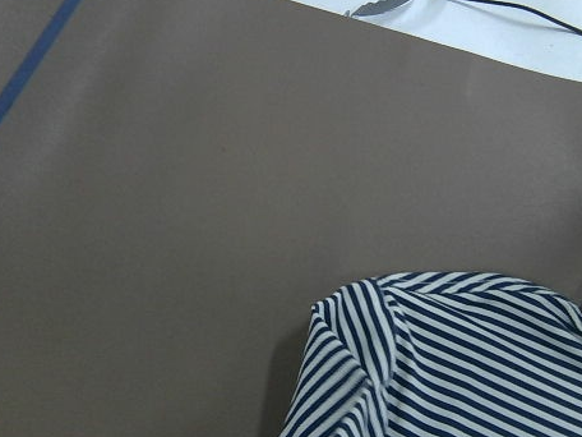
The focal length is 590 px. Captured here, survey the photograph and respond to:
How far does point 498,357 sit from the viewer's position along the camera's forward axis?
277mm

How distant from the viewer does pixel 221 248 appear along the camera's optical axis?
300 mm

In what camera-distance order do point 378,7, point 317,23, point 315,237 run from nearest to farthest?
point 315,237
point 317,23
point 378,7

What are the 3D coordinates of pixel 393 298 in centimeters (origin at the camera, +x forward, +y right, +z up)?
(27.9, 4.9, -3.8)

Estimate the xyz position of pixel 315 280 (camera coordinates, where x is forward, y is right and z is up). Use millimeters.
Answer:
(295, 12, -31)

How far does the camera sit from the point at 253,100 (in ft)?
1.118

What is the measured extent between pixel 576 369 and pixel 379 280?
0.344 ft

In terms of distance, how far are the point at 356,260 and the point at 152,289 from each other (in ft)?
0.332

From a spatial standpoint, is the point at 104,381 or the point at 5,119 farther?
the point at 5,119

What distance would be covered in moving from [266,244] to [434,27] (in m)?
0.304

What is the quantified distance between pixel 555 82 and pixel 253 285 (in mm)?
221

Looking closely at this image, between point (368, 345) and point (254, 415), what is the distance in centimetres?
6.0

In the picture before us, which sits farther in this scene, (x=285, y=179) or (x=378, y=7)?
(x=378, y=7)

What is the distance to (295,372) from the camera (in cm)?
27.4

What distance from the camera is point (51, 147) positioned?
0.323 m

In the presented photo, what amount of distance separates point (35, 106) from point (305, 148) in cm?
14.8

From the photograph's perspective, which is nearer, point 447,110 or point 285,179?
point 285,179

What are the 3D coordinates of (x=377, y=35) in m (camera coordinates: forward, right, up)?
(0.365, 0.053, 0.112)

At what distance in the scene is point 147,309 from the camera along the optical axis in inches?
11.23

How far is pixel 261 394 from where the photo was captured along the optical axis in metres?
0.269

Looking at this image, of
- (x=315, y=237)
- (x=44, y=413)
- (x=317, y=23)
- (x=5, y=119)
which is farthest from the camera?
(x=317, y=23)

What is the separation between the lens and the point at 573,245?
1.012ft

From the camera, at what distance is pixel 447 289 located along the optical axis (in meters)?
0.292
